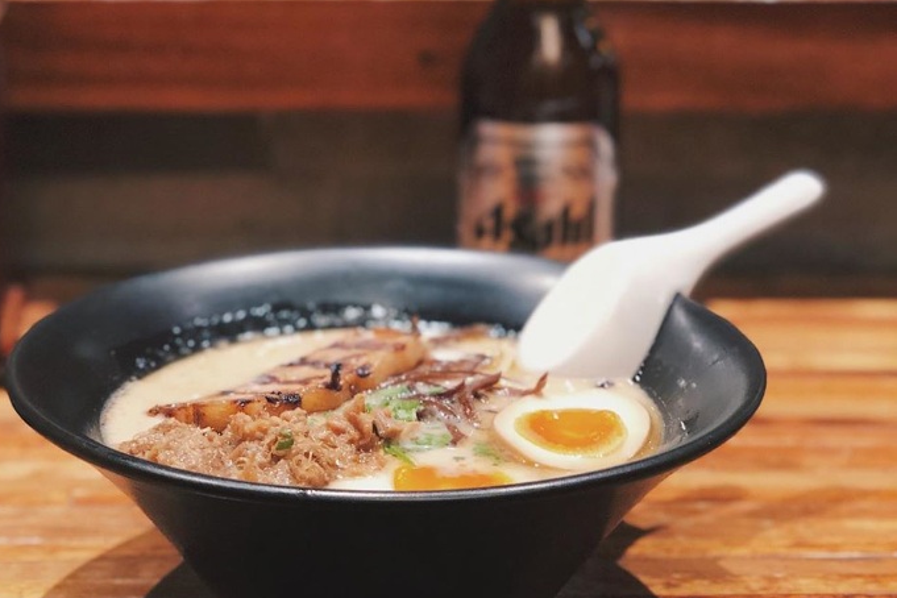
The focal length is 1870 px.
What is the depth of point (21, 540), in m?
0.613
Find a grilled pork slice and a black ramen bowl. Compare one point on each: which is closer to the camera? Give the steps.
Grilled pork slice: at (308, 380), depth ≈ 57.3 cm
Black ramen bowl: at (351, 538), depth ≈ 47.2 cm
Comparison: 47.2 < 57.3
Closer: black ramen bowl
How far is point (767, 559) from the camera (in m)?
0.597
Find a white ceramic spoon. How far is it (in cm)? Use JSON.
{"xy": [644, 285], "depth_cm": 60.6}
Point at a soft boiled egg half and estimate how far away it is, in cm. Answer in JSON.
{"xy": [574, 428], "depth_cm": 56.0}
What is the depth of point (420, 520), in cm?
46.6
